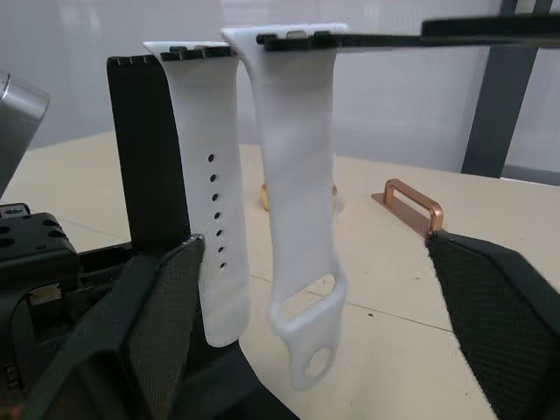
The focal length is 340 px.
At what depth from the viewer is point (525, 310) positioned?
0.204 ft

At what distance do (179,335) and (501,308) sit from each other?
7.1 centimetres

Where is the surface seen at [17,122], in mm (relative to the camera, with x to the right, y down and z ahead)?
(-68, -22, 88)

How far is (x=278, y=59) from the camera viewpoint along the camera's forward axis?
8.0 cm

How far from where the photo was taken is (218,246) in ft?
0.372

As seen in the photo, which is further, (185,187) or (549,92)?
(549,92)

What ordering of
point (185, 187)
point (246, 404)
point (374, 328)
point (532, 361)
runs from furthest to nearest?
point (374, 328)
point (246, 404)
point (185, 187)
point (532, 361)

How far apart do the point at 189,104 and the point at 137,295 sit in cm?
5.6

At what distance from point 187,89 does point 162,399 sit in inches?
2.96

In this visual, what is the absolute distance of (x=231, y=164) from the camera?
0.354ft

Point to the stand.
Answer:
(143, 158)

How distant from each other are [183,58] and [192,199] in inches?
1.60

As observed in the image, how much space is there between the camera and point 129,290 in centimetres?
6.5

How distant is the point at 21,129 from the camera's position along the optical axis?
3.48 inches

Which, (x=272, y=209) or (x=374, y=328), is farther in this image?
(x=374, y=328)

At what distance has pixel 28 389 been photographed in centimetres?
9.7

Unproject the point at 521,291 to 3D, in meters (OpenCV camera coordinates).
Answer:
(0.046, 0.016, 0.063)

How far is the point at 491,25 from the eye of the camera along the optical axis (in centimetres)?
6.4
